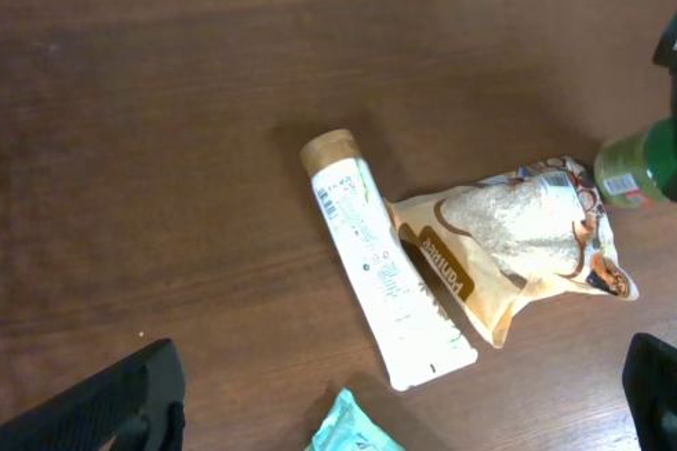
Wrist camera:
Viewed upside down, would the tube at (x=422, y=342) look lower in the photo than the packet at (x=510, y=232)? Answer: No.
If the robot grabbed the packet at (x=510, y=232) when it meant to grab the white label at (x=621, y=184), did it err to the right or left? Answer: Left.
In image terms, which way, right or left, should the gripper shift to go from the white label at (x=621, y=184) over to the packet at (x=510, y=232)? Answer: Left.
